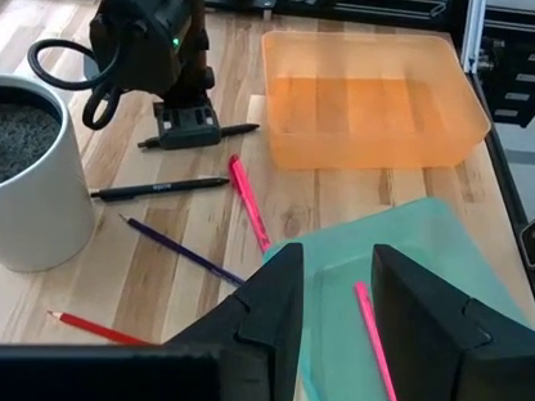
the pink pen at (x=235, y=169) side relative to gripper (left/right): Left.
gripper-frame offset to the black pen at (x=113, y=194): 21.6cm to the left, 9.7cm down and 31.6cm forward.
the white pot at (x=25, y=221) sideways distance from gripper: 22.7cm to the left.
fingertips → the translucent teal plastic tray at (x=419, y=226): 33.8cm.
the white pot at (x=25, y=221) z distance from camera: 31.7cm.
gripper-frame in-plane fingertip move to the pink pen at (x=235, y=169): 9.2cm to the left and 8.2cm down.
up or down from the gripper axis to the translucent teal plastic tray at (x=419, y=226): Down.
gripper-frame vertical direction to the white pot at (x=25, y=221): Down.
